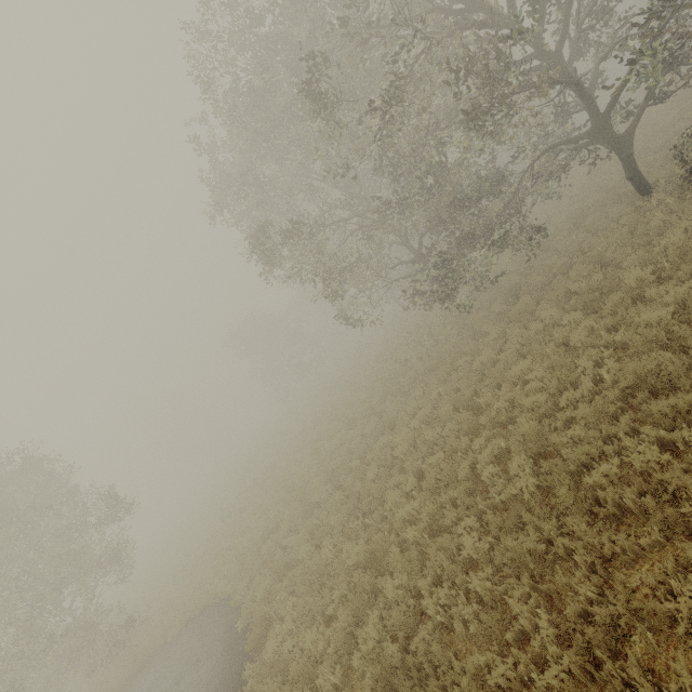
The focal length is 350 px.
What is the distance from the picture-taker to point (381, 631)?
628 cm

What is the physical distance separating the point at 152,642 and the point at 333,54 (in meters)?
26.6

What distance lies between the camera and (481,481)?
796 centimetres

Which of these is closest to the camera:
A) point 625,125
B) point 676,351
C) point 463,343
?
point 676,351

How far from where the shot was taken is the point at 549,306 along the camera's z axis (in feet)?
37.9

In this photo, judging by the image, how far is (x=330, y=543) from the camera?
10.1 meters

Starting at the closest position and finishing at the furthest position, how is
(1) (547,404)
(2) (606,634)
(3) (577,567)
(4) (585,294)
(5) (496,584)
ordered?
(2) (606,634) → (3) (577,567) → (5) (496,584) → (1) (547,404) → (4) (585,294)

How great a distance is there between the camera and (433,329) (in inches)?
772

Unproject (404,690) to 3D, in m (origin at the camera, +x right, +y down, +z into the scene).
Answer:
(0.83, 4.84, 4.86)

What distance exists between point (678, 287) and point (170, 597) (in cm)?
2329

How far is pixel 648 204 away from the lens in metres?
11.3

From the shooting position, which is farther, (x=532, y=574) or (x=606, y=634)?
(x=532, y=574)

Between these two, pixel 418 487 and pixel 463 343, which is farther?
pixel 463 343

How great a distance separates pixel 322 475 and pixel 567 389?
9.93 metres

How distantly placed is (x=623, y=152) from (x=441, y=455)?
38.9 feet

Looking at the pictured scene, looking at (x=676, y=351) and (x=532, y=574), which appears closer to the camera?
(x=532, y=574)

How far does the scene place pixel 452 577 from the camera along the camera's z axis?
6.22 meters

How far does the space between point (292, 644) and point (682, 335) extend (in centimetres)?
1021

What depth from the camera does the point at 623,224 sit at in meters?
12.6

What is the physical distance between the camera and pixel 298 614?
8477mm

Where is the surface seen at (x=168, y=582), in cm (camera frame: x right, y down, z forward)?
(-1022, 1357, 1988)

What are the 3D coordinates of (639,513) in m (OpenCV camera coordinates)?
(4.15, 2.36, 4.89)
